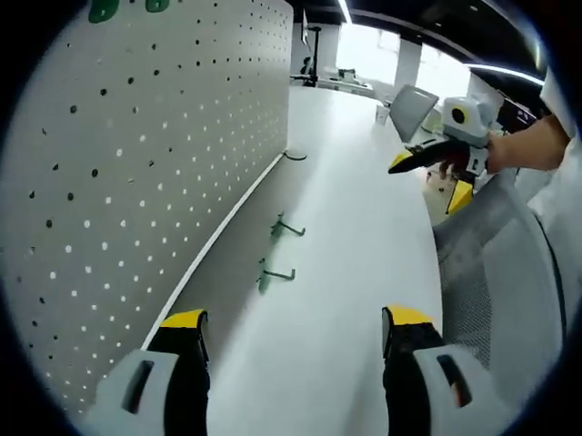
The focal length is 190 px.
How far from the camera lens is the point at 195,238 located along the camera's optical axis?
0.724ft

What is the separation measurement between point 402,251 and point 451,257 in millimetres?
104

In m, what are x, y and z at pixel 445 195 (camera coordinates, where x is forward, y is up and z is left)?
(1.739, 0.309, -1.796)

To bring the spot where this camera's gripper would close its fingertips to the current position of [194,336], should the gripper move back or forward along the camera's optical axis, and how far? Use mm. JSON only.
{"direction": "back", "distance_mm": 54}

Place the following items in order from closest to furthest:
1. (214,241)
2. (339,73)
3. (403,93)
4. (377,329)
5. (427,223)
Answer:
(377,329) → (214,241) → (427,223) → (403,93) → (339,73)

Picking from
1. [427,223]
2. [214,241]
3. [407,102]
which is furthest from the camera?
[407,102]

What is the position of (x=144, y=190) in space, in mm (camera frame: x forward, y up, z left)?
(128, 27, 129)

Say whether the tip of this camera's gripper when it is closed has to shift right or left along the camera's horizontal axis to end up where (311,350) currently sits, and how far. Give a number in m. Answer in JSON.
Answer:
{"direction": "right", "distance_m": 0.022}

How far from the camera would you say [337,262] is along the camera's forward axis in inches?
9.96

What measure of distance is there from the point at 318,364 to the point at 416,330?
13.9 cm

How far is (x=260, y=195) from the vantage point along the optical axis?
34.0 centimetres

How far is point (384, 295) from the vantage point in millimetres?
218

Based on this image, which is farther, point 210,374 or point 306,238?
point 306,238

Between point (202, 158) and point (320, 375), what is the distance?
0.888ft

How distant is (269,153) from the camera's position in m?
0.373

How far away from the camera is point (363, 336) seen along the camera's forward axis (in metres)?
0.182

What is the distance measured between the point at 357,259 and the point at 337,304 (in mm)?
75

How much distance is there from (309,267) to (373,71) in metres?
5.639

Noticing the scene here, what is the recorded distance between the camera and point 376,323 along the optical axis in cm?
19.3

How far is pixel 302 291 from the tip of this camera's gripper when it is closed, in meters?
0.104

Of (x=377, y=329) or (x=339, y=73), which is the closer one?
(x=377, y=329)

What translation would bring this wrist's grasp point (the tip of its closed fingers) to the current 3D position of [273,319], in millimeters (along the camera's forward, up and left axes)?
(72, -59, 20)

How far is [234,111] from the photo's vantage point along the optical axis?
0.215 metres

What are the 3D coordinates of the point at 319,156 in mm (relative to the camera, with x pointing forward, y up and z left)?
(455, 161, -65)

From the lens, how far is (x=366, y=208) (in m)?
0.332

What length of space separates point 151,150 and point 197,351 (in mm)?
153
